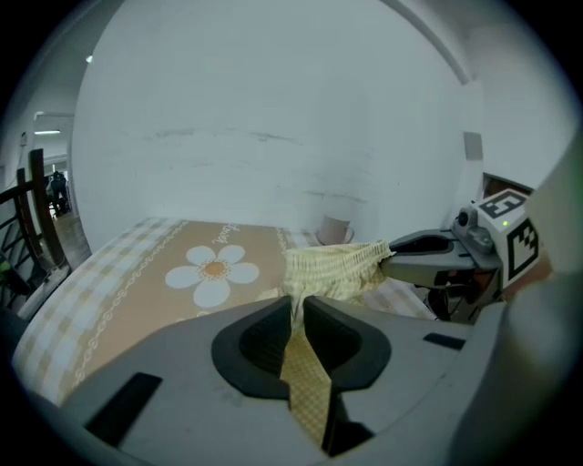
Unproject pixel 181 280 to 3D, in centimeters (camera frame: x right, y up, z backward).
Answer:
(-19.5, -8.7, -19.3)

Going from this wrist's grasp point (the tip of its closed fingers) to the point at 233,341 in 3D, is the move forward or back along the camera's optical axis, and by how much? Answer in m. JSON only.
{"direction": "back", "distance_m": 0.063}

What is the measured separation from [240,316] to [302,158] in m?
0.429

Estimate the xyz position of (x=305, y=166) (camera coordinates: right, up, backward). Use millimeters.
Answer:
(38, 205, -405)

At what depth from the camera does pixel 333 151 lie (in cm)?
39.9

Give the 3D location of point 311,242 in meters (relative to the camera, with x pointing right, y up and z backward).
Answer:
(0.053, -0.034, -0.411)

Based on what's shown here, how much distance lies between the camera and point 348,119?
1.174 feet

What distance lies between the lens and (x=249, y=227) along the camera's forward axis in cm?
42.5

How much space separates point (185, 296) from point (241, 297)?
0.092 meters

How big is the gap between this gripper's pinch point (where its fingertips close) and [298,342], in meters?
0.098

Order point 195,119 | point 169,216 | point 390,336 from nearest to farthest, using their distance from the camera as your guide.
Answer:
point 390,336 < point 195,119 < point 169,216

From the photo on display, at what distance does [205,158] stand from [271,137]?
20.4 cm

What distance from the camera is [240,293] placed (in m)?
0.203

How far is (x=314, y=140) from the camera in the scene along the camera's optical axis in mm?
375

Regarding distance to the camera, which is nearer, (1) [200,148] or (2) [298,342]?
(2) [298,342]

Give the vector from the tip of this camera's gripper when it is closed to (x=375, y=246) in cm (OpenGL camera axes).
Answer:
(9.2, 3.5, -4.1)

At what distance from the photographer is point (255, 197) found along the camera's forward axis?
0.416 m

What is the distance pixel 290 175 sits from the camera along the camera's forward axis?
408 mm

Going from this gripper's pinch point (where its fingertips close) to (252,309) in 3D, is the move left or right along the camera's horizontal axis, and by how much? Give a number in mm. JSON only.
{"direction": "left", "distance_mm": 35}

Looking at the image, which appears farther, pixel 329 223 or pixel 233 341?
pixel 329 223

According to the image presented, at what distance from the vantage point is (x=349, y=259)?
13.7 cm

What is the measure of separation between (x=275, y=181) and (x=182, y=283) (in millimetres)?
355

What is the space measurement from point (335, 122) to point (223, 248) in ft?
1.617

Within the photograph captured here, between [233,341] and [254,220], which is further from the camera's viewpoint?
[254,220]

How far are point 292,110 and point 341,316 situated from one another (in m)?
0.477

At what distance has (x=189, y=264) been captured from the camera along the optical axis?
23.4cm

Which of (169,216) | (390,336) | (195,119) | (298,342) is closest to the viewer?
(390,336)
